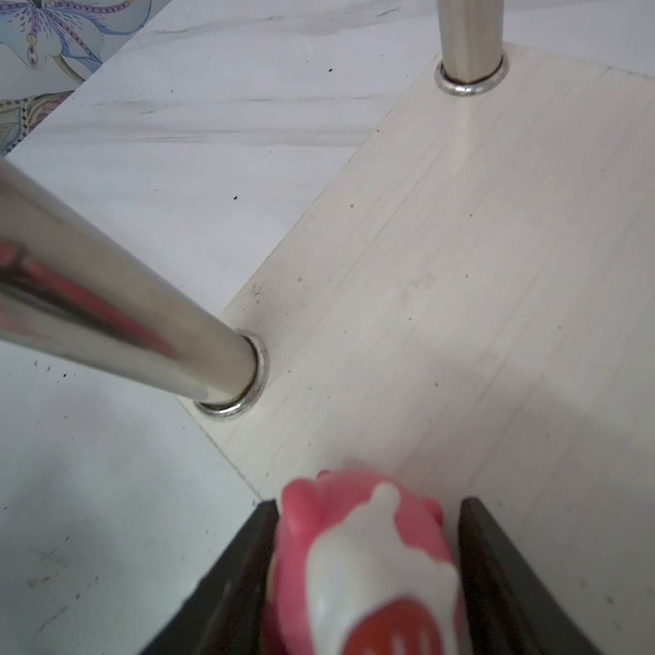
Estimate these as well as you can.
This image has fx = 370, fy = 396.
* **estimated depth of the red-pink bear:** 2.7 inches
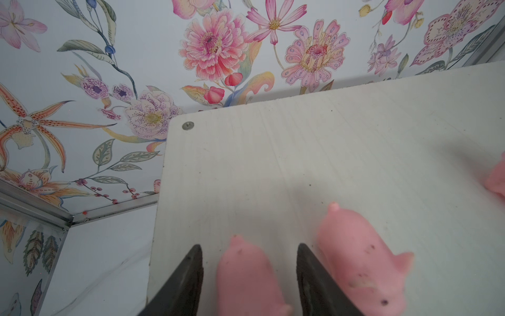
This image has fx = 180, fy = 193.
* **estimated depth of the pink pig at pixel (246, 279):** 3.1 inches
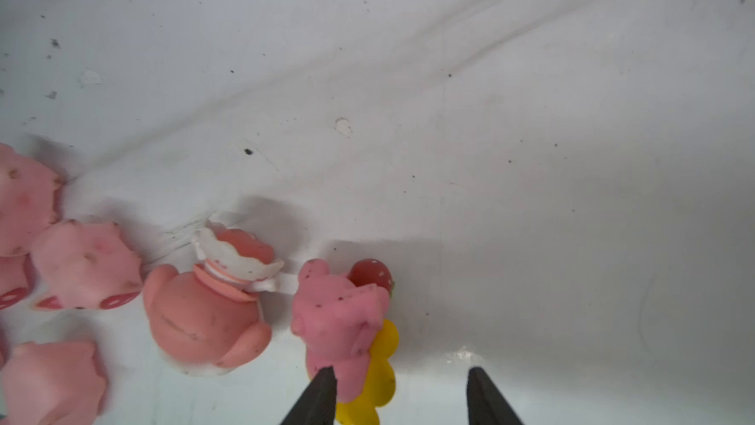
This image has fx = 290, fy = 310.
* **estimated depth of the pink-and-white toy:** 4.6 inches
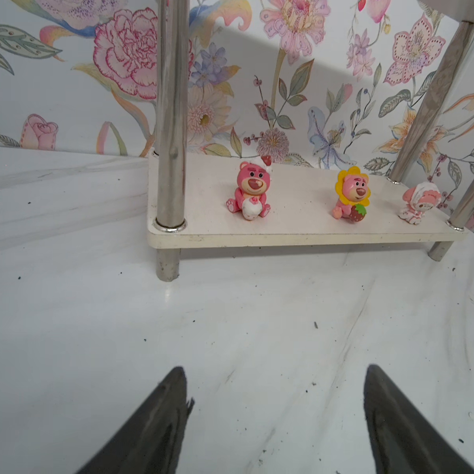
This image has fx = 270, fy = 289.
* **estimated depth of the red-pink bear at pixel (250, 190):** 11.4 inches
